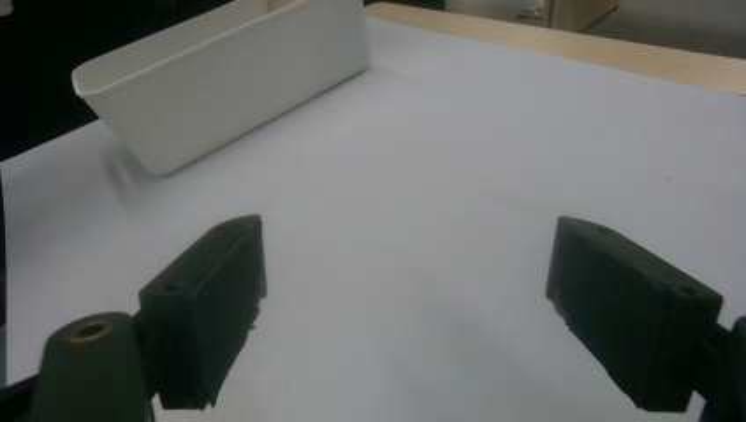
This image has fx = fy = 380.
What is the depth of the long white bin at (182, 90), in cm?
35.9
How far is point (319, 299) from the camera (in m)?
0.232
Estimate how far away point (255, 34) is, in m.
0.342
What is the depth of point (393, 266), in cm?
23.9
